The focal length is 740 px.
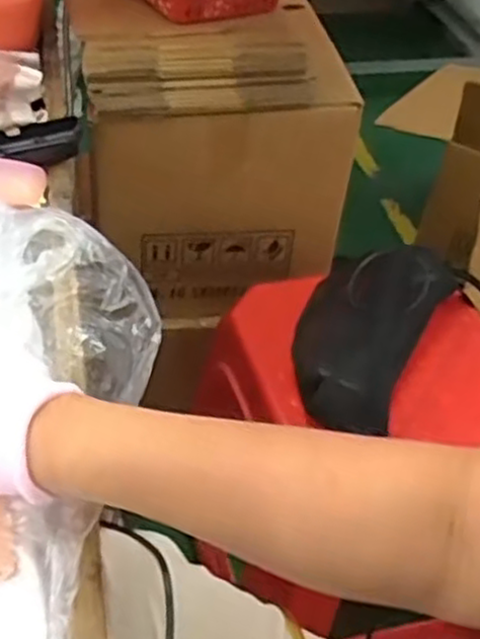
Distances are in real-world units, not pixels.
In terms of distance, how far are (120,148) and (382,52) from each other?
1.501 meters

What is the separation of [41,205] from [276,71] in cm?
32.9

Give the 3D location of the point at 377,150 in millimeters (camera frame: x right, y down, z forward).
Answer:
(348, -438, 1935)

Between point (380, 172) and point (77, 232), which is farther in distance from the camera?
point (380, 172)

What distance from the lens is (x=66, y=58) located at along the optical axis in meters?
0.828

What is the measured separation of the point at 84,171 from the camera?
0.865 m

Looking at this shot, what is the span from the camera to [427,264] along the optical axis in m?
0.851

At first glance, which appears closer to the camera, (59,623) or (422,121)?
(59,623)

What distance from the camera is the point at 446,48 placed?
2.253 meters

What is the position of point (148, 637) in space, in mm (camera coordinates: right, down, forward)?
(-62, 207, 496)

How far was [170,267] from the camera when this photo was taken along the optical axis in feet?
3.258

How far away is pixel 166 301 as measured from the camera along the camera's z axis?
103.6 cm

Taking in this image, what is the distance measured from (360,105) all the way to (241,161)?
5.87 inches

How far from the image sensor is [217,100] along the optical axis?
81.7 centimetres

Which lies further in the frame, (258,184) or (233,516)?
(258,184)

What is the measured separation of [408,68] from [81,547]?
6.667 feet

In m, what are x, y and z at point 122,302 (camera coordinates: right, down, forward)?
(-0.092, -0.014, 0.565)

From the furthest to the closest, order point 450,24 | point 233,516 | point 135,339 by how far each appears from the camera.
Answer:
point 450,24 > point 135,339 > point 233,516

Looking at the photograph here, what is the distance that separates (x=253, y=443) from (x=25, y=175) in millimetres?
383

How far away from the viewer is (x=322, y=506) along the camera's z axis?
0.380 metres

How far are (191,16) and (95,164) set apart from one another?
21.0cm

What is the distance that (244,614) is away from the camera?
519mm

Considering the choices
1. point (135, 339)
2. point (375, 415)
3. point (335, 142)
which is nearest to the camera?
point (135, 339)
